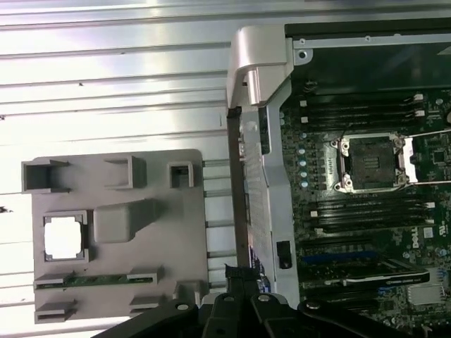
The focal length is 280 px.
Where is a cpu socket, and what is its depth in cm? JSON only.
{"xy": [375, 165], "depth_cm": 35.6}
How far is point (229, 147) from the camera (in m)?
0.35
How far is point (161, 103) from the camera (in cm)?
36.8
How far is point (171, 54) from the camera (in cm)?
37.0
